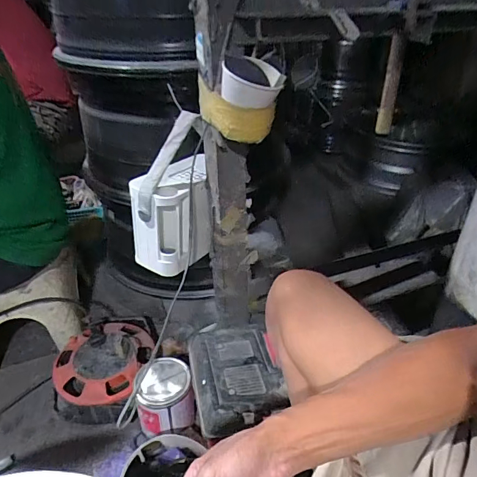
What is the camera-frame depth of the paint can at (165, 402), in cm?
73.6
